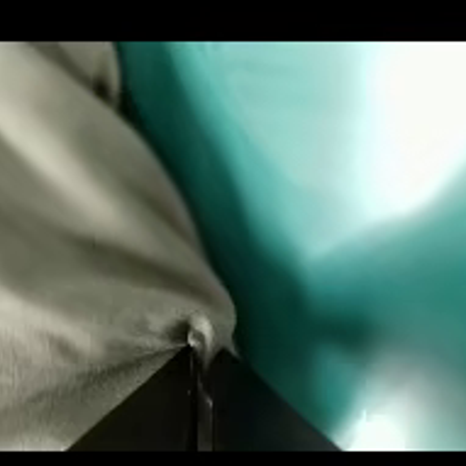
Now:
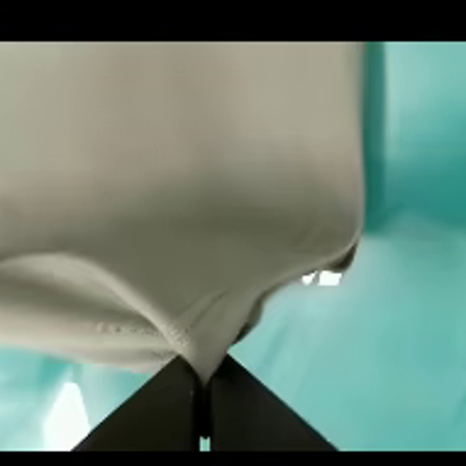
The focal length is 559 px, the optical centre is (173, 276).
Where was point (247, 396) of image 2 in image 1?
on the gripper
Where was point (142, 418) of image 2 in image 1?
on the gripper
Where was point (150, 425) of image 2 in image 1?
on the gripper
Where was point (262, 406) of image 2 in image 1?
on the gripper
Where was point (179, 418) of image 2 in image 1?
on the gripper
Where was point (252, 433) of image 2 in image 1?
on the gripper
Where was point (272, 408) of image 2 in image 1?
on the gripper
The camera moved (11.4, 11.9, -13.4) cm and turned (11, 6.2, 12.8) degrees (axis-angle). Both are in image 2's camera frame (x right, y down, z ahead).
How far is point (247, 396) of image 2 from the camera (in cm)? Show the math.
In image 1: it moves with the camera, so can't triangulate
Depth: about 12.8 cm
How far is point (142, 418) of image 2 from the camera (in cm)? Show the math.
In image 1: it moves with the camera, so can't triangulate
Depth: about 11.4 cm
